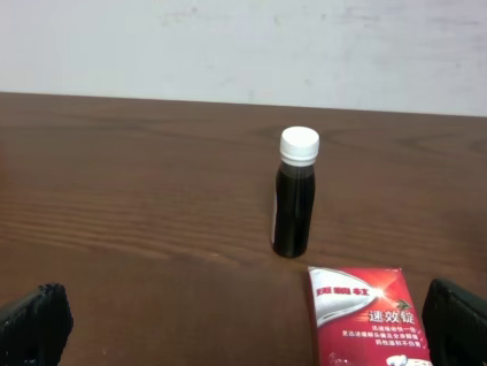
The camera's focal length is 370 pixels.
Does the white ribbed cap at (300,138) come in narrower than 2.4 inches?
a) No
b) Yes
b) Yes
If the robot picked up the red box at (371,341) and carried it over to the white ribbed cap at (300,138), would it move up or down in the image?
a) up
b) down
a) up
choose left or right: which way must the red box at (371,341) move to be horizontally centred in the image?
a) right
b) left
b) left
